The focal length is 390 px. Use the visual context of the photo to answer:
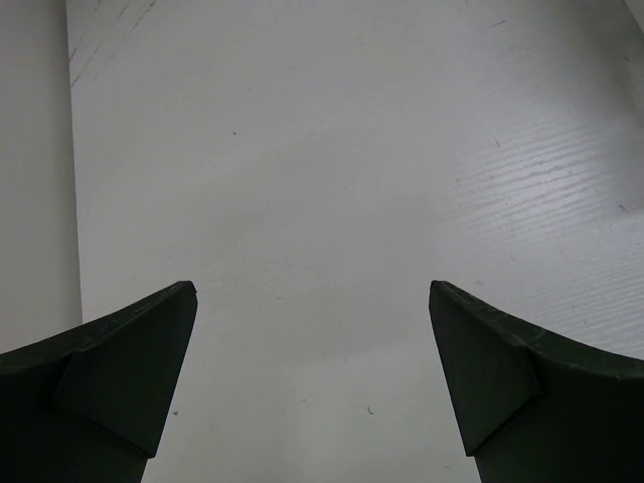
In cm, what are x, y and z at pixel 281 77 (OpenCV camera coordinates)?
(-3.6, -13.8, 32.1)

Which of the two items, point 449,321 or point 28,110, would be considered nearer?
point 449,321

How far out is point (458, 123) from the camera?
0.263 meters

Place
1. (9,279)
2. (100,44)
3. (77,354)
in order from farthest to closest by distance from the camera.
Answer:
1. (100,44)
2. (9,279)
3. (77,354)

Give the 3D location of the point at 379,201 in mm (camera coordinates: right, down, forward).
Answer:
(38, -31, 271)

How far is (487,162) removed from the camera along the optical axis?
251 millimetres

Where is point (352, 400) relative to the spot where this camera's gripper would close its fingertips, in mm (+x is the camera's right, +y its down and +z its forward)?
(24, 83, 103)

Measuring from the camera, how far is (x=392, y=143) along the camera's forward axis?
276 mm

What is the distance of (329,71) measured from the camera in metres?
0.306

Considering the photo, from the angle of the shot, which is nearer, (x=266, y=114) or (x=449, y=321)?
(x=449, y=321)

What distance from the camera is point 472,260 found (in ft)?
0.798

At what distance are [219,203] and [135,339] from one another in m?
0.223

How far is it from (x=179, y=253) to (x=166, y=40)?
214 mm

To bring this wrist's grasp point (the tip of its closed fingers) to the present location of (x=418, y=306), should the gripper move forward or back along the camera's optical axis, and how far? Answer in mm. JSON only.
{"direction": "forward", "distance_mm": 100}

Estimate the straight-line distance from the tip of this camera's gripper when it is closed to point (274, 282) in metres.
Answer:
0.142

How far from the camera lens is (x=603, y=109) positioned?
0.234 m

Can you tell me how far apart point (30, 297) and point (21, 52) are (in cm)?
24.5

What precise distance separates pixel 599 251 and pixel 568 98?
0.097 metres

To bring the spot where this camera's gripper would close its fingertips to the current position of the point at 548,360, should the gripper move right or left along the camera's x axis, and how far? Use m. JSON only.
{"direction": "right", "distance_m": 0.048}

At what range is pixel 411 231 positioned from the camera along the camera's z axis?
0.260 meters

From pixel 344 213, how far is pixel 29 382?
22.5 centimetres

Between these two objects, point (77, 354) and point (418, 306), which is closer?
point (77, 354)

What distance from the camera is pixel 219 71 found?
13.60 inches

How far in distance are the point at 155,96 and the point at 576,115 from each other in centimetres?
34.4

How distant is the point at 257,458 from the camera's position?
0.877ft

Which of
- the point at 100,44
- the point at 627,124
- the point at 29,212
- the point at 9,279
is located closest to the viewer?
the point at 627,124

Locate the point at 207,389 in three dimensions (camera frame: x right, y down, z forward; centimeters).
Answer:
(-8.7, 10.6, 29.0)
